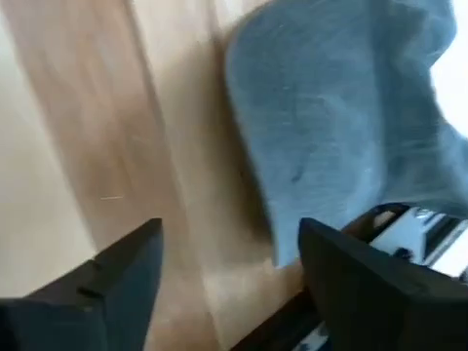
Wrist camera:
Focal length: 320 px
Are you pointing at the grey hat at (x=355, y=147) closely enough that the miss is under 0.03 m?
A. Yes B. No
B. No
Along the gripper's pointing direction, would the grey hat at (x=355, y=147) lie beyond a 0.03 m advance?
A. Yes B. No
A. Yes
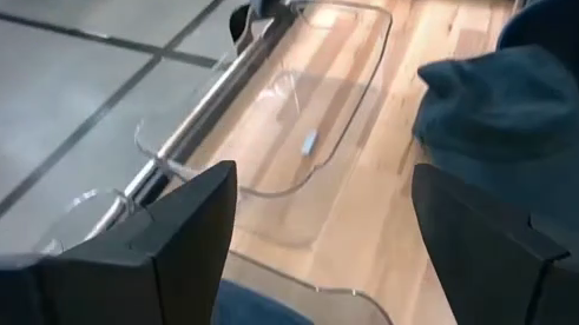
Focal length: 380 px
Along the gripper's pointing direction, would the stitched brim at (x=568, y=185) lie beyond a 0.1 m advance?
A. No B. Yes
B. Yes
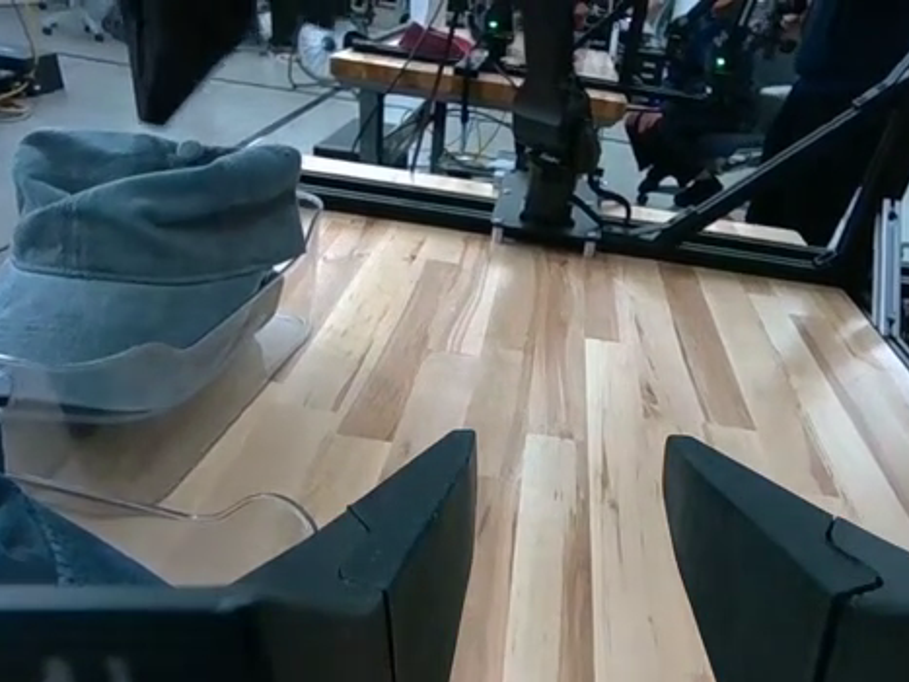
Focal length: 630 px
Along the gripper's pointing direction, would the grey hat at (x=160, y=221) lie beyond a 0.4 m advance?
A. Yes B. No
B. No
